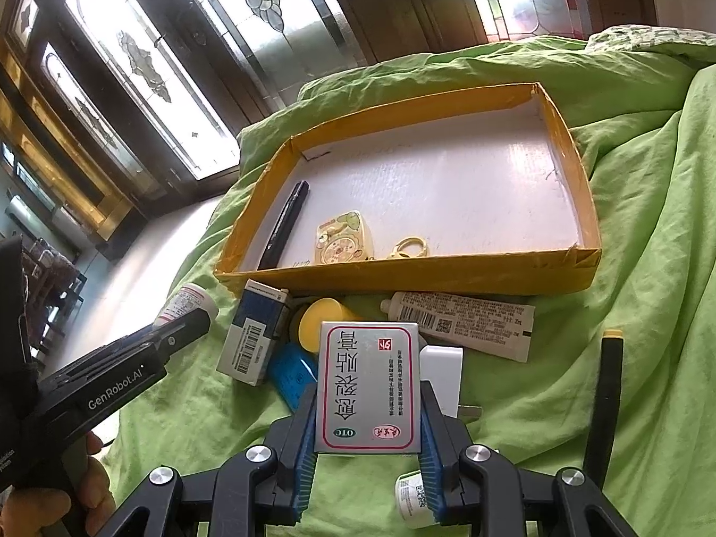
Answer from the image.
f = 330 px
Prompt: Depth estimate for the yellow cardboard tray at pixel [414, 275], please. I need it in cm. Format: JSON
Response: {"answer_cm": 20.5}

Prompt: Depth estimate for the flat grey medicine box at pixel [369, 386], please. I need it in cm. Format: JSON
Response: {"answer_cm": 10.3}

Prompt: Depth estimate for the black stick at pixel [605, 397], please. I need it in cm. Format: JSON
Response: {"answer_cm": 12.7}

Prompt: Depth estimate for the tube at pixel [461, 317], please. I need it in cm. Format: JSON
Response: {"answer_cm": 20.5}

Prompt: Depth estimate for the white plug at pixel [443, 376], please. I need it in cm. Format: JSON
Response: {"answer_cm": 16.8}

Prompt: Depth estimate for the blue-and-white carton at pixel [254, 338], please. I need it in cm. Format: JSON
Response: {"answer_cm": 23.5}

